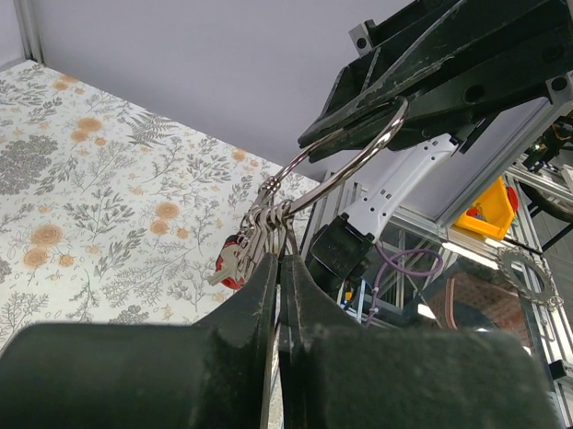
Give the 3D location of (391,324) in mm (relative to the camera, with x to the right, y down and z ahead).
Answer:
(181, 190, 614)

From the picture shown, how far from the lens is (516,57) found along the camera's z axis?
0.155 meters

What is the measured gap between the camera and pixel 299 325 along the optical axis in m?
0.075

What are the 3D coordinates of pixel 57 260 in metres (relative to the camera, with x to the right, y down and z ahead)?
(-0.328, 0.065, 0.508)

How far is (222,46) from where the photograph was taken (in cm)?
72.3

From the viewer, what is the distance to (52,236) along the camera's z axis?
0.530 meters

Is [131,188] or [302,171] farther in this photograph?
[302,171]

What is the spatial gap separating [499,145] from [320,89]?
375 mm

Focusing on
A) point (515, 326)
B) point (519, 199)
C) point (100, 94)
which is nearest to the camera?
point (515, 326)

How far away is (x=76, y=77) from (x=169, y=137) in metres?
0.312

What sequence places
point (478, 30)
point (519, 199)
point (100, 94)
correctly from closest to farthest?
point (478, 30)
point (100, 94)
point (519, 199)

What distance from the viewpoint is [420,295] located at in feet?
2.236

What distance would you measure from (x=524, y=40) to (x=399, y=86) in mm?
56

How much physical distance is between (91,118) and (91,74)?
178mm

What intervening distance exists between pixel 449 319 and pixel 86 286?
0.616m

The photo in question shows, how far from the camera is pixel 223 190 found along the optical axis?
0.705 metres

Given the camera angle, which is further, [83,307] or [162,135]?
[162,135]

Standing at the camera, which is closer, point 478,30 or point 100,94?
point 478,30

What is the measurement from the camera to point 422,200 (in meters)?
0.830

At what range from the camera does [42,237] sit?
52.4 cm

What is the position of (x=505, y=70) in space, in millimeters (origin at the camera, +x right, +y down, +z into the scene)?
(97, -64, 157)

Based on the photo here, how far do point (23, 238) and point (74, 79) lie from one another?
44.7cm

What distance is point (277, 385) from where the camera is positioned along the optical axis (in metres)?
0.488
